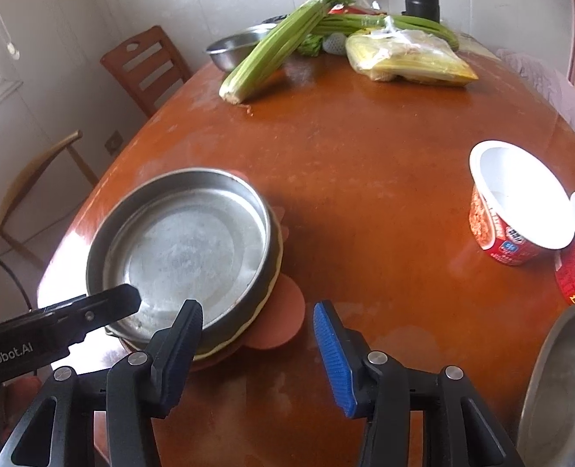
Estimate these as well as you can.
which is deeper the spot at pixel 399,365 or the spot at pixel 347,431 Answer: The spot at pixel 347,431
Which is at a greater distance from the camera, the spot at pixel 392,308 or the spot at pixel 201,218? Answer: The spot at pixel 201,218
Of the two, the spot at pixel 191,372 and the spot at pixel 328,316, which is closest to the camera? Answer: The spot at pixel 328,316
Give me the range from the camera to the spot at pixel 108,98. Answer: 91.3 centimeters
